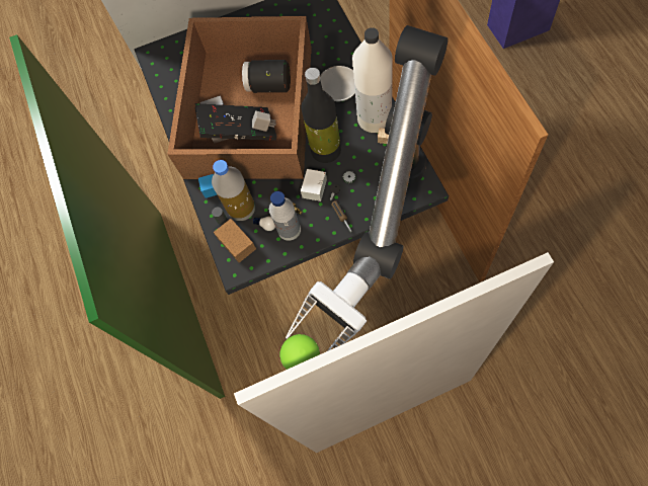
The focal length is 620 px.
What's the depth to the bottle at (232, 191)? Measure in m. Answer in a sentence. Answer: From the viewpoint of this photo, the bottle at (232, 191) is 1.36 meters away.
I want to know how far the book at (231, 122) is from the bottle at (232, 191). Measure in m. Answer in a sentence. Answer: The distance separating the book at (231, 122) and the bottle at (232, 191) is roughly 0.24 meters.
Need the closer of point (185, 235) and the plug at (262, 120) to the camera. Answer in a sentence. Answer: Comparing point (185, 235) and the plug at (262, 120), the smaller distance from the camera belongs to the plug at (262, 120).
